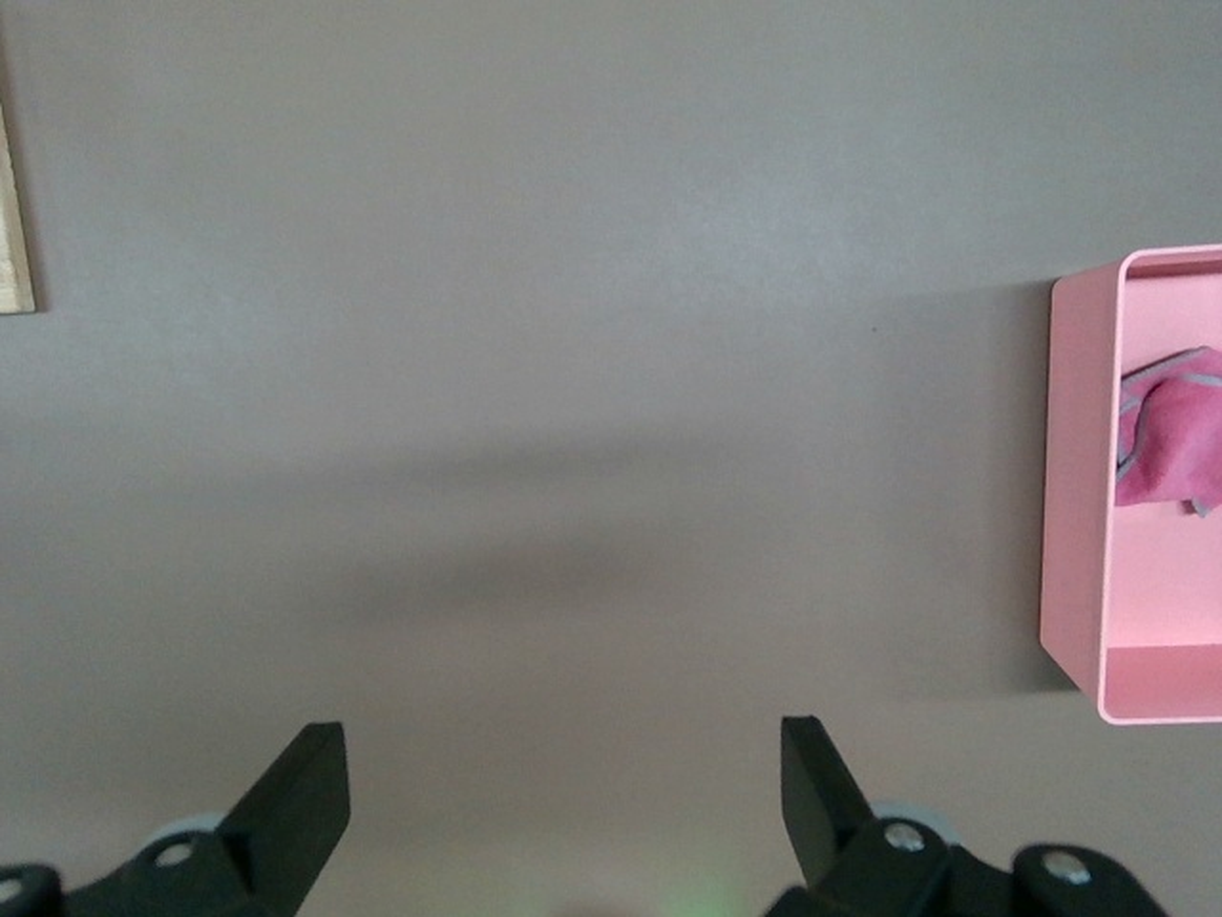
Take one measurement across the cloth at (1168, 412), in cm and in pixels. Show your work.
Actual size: about 10.4 cm
Opposite edges: (1168, 358), (1168, 499)
Size in the image = 499 - 358 = 141 px
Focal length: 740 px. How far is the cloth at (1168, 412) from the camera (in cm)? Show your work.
Depth = focal length * actual size / size in the image = 740 * 10.4 / 141 = 54.6 cm
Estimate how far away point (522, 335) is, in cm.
59.1
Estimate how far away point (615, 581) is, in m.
0.62
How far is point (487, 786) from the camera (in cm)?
66.2
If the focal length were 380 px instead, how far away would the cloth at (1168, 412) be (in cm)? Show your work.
Depth = focal length * actual size / size in the image = 380 * 10.4 / 141 = 28.0 cm
